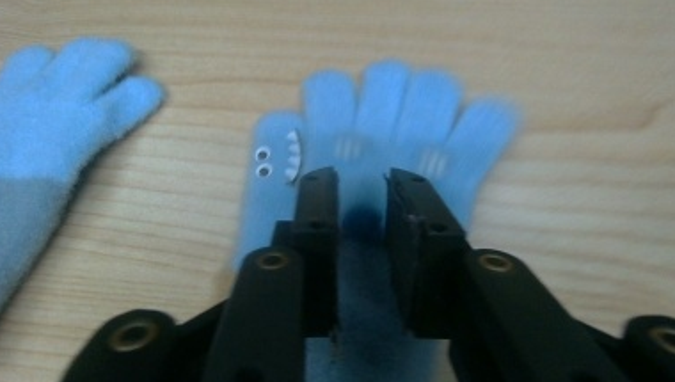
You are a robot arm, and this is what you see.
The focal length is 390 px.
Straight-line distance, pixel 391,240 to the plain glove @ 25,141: 13.1 centimetres.
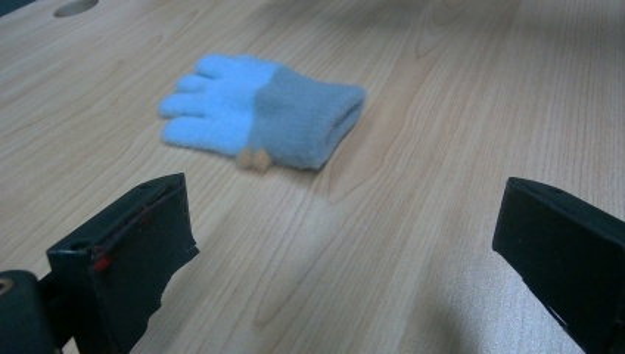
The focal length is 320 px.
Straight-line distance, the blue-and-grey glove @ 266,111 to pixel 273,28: 12.4 centimetres.
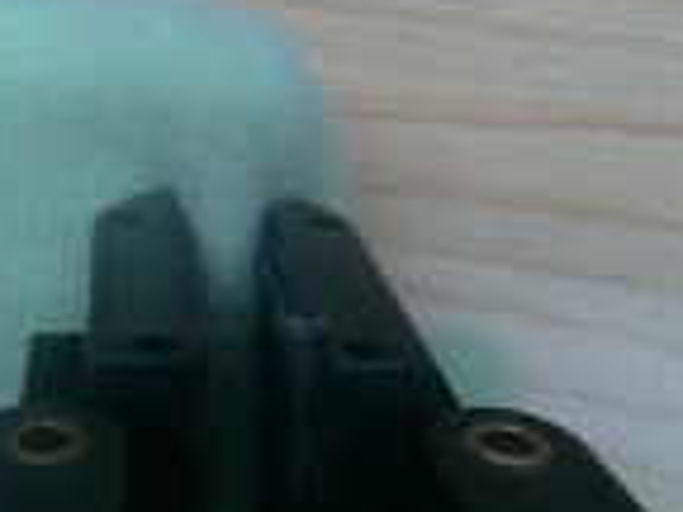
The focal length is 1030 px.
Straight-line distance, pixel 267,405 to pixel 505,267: 5.3 centimetres.
